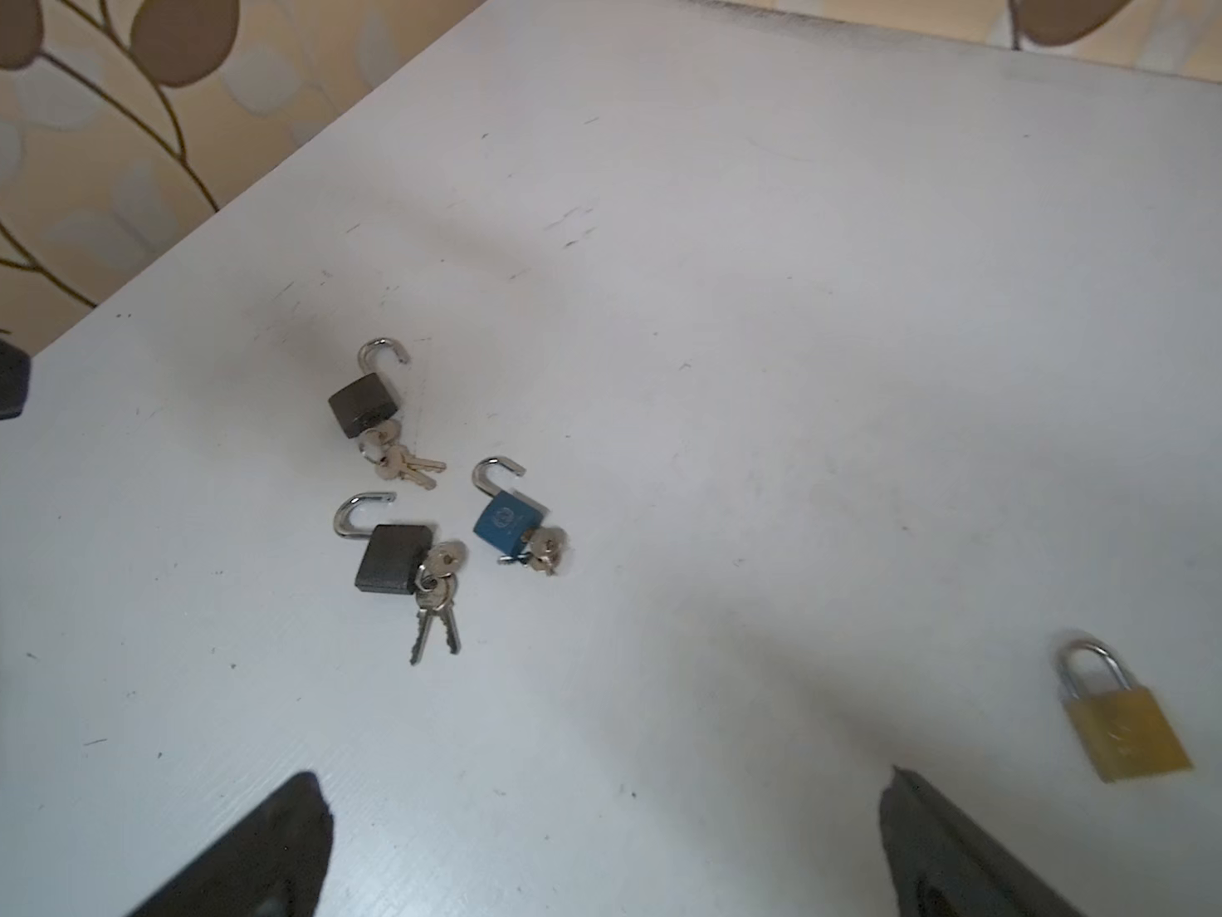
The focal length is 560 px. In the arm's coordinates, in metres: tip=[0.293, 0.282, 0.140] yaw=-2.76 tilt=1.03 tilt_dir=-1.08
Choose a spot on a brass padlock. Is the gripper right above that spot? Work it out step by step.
Brass padlock: pixel (1126, 732)
Spot straight below the gripper: (666, 829)
Gap right in the picture: about 0.154 m
Gap up in the picture: about 0.023 m
Picture right, in the arm's axes = (cos(yaw), sin(yaw)) = (cos(-2.76), sin(-2.76)) = (-0.928, -0.372)
Picture up, in the arm's axes = (-sin(yaw), cos(yaw)) = (0.372, -0.928)
Move = gap right * picture right + gap up * picture up = 0.154 * (-0.928, -0.372) + 0.023 * (0.372, -0.928) = (-0.134, -0.079) m
Target = tip + move = (0.293, 0.282) + (-0.134, -0.079) = (0.159, 0.203) m
Length of the move = sqrt((-0.134)^2 + (-0.079)^2) = 0.156 m
Lined up (within 0.02 m)? 0.156 >= 0.02, so no
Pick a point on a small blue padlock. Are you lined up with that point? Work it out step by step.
Small blue padlock: pixel (511, 527)
Spot straight below the gripper: (666, 829)
Gap right in the picture: about -0.064 m
Gap up in the picture: about 0.115 m
Picture right, in the arm's axes = (cos(yaw), sin(yaw)) = (cos(-2.76), sin(-2.76)) = (-0.928, -0.372)
Picture up, in the arm's axes = (-sin(yaw), cos(yaw)) = (0.372, -0.928)
Move = gap right * picture right + gap up * picture up = -0.064 * (-0.928, -0.372) + 0.115 * (0.372, -0.928) = (0.102, -0.083) m
Target = tip + move = (0.293, 0.282) + (0.102, -0.083) = (0.395, 0.199) m
Length of the move = sqrt(0.102^2 + (-0.083)^2) = 0.132 m
Lined up (within 0.02 m)? 0.132 >= 0.02, so no
